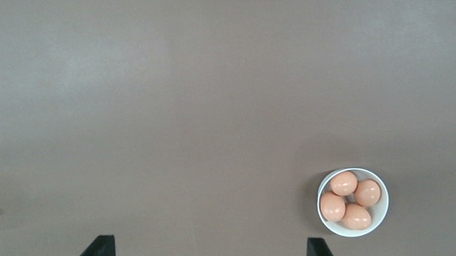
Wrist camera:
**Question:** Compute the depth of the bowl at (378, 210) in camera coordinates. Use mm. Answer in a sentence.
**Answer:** The bowl at (378, 210) sits 541 mm from the camera.

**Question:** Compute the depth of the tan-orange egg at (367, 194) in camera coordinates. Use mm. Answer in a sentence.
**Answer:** The tan-orange egg at (367, 194) sits 535 mm from the camera.

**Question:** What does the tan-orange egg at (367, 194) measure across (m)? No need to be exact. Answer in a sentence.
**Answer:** To fit around the tan-orange egg at (367, 194), the fingers should spread 0.04 m.

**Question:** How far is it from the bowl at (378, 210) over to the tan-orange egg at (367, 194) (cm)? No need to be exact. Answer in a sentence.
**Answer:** The distance of the bowl at (378, 210) from the tan-orange egg at (367, 194) is about 4 cm.

